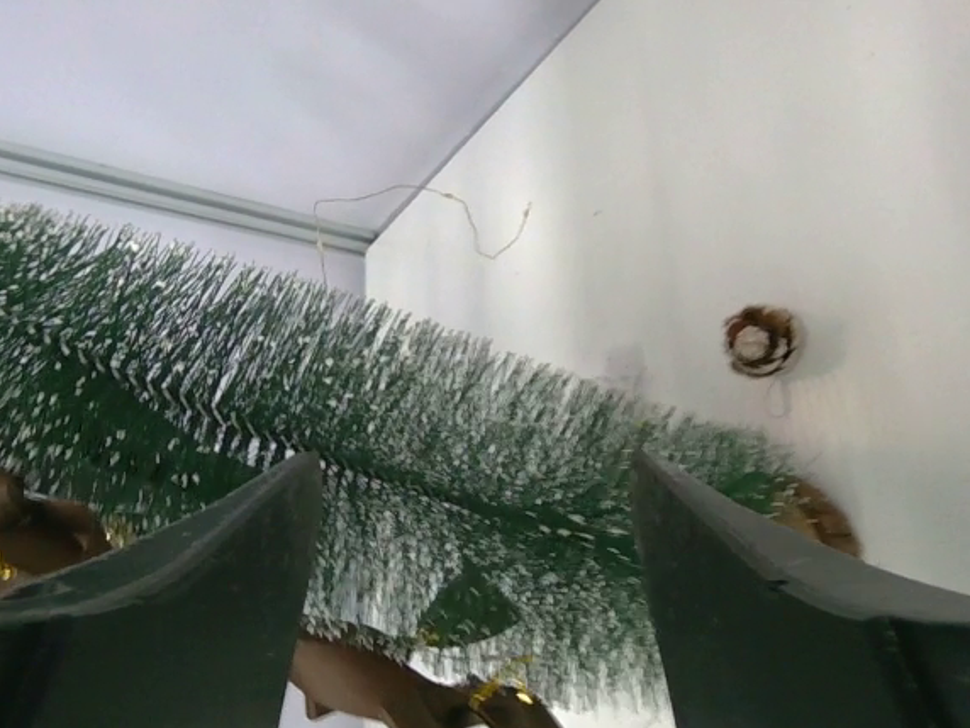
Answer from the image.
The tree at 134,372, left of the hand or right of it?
To bring the tool in line with the tree at 134,372, nudge it left.
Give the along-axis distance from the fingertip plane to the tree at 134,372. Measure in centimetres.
In the pointing direction, the distance still to close between the jaws and the tree at 134,372 is 3.6 centimetres.
